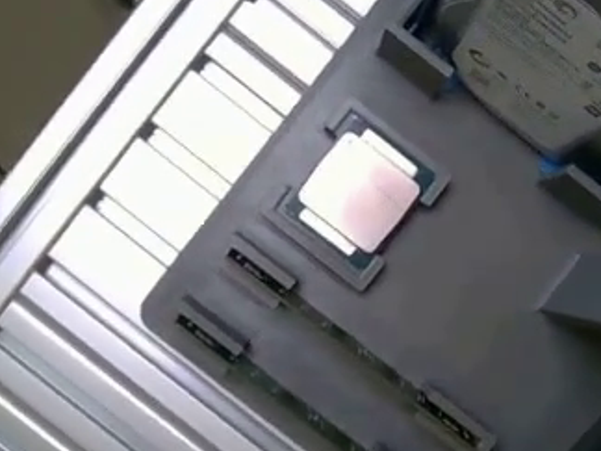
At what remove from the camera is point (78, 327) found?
0.339 metres

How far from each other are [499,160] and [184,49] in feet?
0.501

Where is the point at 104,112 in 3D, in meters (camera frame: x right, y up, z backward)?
(-0.091, 0.052, -0.348)

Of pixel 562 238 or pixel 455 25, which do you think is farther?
pixel 562 238

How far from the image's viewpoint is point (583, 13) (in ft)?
0.711

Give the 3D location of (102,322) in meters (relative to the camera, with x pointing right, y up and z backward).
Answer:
(-0.092, -0.045, -0.340)

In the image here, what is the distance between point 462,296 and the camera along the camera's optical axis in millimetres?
328

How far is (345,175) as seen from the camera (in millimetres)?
319

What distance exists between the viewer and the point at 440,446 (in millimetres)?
324

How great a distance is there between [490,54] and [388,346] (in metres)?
0.132

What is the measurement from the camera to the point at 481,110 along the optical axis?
0.333 m

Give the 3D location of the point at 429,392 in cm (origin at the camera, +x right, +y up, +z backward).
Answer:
(5.6, -7.2, -30.9)

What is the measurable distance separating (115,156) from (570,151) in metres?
0.201

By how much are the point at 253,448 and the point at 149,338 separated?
0.231 feet

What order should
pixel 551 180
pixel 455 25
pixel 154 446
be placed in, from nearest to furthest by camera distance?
pixel 455 25
pixel 551 180
pixel 154 446

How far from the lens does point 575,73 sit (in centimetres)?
24.7

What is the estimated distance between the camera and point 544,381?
326 mm

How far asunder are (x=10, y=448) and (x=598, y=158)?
0.291m

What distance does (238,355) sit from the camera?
0.318 metres

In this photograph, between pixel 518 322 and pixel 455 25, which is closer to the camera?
pixel 455 25

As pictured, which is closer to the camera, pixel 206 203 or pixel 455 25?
pixel 455 25

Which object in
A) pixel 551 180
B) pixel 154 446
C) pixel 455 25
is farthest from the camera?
pixel 154 446

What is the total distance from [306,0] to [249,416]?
19.4 centimetres
